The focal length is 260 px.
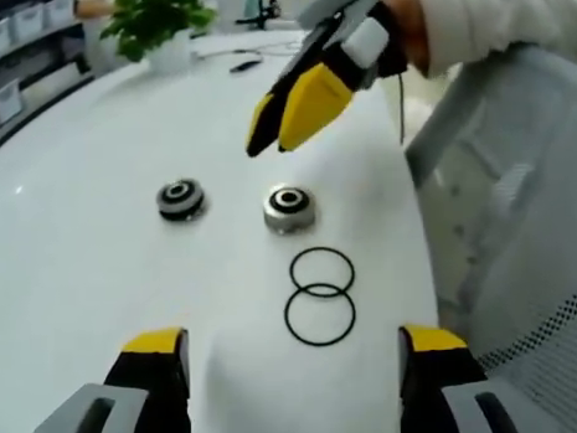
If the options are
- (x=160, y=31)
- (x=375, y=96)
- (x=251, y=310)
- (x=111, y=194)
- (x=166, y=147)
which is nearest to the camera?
(x=251, y=310)

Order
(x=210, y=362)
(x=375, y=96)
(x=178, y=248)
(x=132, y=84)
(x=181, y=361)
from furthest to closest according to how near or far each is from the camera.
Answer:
(x=132, y=84), (x=375, y=96), (x=178, y=248), (x=210, y=362), (x=181, y=361)

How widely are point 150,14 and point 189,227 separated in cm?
69.1

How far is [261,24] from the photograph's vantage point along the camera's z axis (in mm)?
1682

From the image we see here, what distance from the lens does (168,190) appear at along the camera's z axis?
0.212 metres

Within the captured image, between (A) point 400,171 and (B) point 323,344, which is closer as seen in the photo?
(B) point 323,344

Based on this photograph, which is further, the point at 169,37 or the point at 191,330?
the point at 169,37

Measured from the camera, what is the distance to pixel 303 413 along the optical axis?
0.113m

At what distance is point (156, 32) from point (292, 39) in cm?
72.7

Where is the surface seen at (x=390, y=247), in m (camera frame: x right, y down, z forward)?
(0.078, 0.024, 0.192)

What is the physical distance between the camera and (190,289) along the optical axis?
169 mm

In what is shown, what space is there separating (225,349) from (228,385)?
0.90 inches

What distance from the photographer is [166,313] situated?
0.508ft

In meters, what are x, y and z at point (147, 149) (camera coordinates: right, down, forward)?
(-0.191, -0.089, 0.311)

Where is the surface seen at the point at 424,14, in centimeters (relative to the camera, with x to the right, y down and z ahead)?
(11.4, -16.7, 14.9)

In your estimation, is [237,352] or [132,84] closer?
[237,352]

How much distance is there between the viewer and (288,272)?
180mm

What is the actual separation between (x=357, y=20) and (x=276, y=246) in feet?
0.548

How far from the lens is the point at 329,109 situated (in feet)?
0.429

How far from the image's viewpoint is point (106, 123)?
1.325 feet

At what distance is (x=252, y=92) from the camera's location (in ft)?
1.456

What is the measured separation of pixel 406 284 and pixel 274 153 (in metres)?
0.195

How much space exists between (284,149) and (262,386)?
131mm
